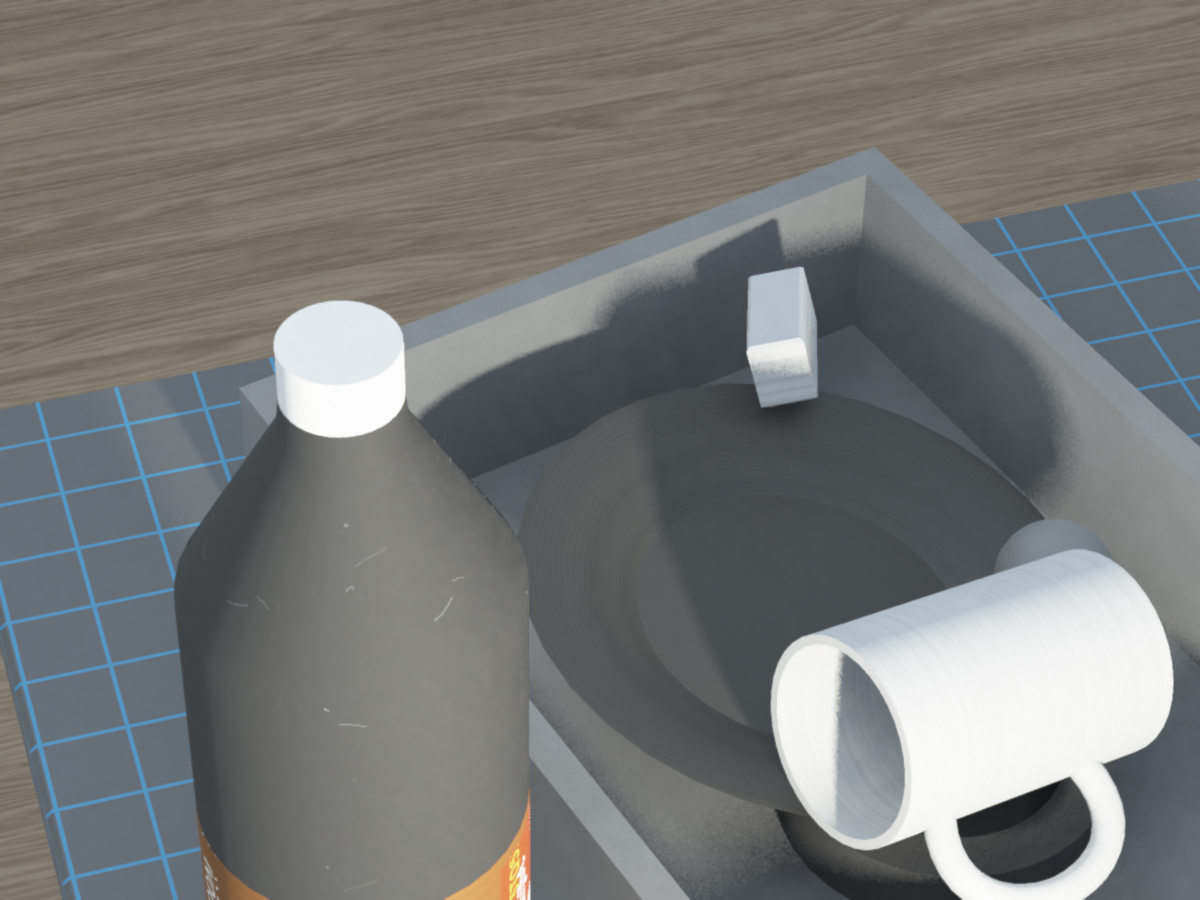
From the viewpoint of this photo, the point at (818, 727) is 100.3 centimeters away.
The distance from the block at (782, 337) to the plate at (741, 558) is 7.8 centimeters.
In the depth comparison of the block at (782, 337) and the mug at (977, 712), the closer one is the mug.
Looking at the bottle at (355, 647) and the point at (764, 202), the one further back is the point at (764, 202).
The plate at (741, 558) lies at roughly 109.1 centimeters from the camera.
